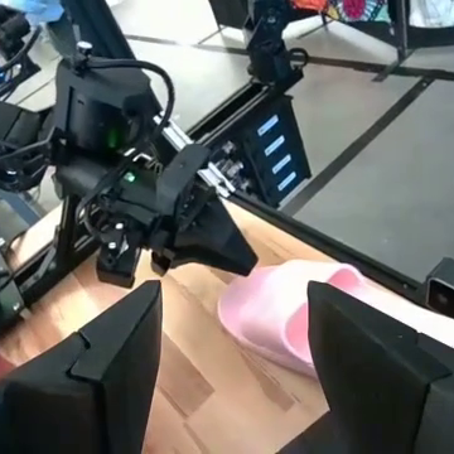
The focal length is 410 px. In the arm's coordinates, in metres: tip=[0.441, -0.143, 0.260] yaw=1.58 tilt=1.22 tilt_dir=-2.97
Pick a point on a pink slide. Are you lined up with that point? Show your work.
Pink slide: pixel (264, 300)
Spot straight below the gripper: below the picture
Gap right in the picture ≈ -0.043 m
Gap up in the picture ≈ 0.164 m
Picture right, in the arm's axes = (cos(yaw), sin(yaw)) = (cos(1.58), sin(1.58)) = (-0.009, 1.000)
Picture up, in the arm's axes = (-sin(yaw), cos(yaw)) = (-1.000, -0.009)
Move = gap right · picture right + gap up · picture up = -0.043 · (-0.009, 1.000) + 0.164 · (-1.000, -0.009) = (-0.164, -0.044) m
Target = tip + move = (0.441, -0.143) + (-0.164, -0.044) = (0.277, -0.187) m
Length of the move = √((-0.164)² + (-0.044)²) = 0.170 m
Lined up (within 0.02 m)? 0.170 ≥ 0.02, so no
